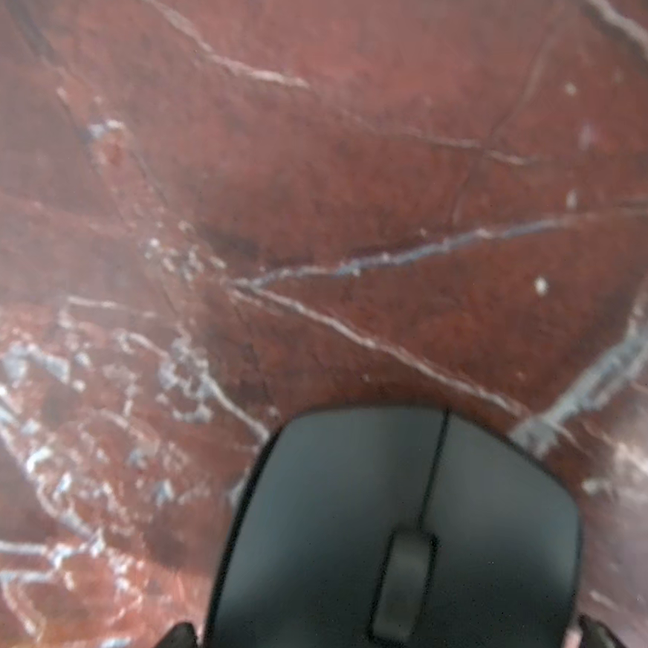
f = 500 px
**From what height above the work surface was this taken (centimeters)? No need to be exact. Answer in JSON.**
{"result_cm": 8}

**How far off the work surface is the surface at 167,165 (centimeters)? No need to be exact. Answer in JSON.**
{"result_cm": 0}

